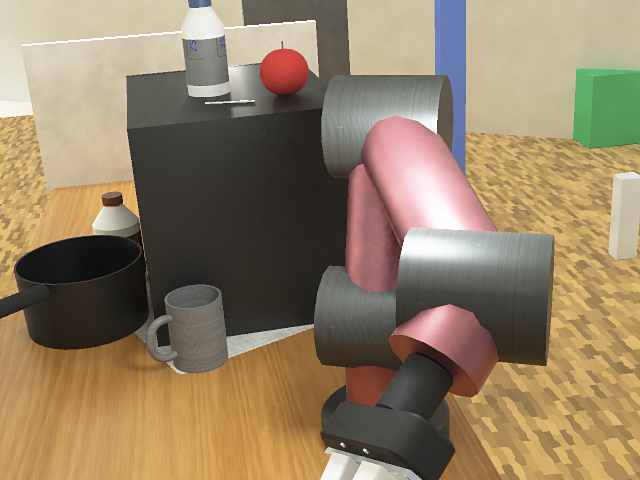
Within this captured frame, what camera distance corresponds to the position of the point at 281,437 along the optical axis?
0.94 metres

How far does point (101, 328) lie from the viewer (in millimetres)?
1154

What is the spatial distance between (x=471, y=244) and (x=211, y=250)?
1.691 ft

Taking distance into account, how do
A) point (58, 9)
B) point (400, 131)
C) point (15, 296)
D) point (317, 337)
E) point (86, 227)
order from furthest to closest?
point (58, 9), point (86, 227), point (15, 296), point (317, 337), point (400, 131)

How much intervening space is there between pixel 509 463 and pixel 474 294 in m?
1.44

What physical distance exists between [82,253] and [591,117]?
3276 mm

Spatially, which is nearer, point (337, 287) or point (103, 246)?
point (337, 287)

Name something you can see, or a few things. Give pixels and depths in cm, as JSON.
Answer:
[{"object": "mug", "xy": [192, 329], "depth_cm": 105.8}, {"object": "pot", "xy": [82, 302], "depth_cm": 113.2}]

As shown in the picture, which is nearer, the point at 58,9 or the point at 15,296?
the point at 15,296

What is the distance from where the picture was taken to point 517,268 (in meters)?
0.64

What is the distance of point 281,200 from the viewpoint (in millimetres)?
1112

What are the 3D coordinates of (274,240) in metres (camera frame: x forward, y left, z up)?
(1.129, 0.058, -0.001)

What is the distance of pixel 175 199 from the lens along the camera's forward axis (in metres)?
1.08

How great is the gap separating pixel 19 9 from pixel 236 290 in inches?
197.94

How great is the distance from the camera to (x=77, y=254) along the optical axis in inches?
50.34

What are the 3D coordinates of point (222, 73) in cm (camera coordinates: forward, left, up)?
(117.8, 13.0, 22.2)

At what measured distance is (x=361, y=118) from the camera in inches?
32.63

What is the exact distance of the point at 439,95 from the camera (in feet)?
2.67
